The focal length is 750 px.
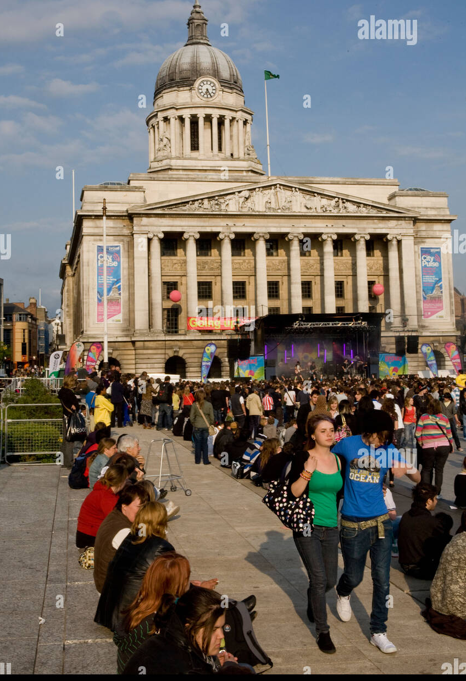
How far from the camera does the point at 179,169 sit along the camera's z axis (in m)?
73.5

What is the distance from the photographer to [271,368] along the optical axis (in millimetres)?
50026

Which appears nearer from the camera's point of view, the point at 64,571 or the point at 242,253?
the point at 64,571

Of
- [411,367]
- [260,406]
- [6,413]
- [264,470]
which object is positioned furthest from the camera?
[411,367]

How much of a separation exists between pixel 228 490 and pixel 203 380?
33.7 metres

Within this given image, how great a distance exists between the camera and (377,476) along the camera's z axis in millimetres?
7071

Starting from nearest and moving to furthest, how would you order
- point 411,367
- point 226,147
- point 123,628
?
point 123,628, point 411,367, point 226,147

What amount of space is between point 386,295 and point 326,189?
10654mm

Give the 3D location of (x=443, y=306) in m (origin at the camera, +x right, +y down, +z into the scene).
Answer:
(17.99, -2.92, 64.16)

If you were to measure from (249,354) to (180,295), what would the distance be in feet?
33.0

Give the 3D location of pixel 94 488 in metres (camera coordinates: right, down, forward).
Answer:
(-1.73, 1.85, 9.32)

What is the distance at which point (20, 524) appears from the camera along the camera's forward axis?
1181 centimetres

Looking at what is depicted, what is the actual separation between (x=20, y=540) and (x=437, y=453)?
24.0 feet

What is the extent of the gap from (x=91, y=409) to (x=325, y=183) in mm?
48113

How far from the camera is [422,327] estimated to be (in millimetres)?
63452

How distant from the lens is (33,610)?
25.5ft

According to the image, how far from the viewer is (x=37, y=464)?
61.0 feet

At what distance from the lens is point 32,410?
21002mm

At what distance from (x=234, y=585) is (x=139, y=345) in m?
49.7

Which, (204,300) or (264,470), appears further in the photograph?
(204,300)

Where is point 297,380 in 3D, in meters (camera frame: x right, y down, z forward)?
(3.22, 1.97, 37.31)

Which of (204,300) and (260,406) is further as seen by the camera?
(204,300)

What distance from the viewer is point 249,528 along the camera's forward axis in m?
11.8
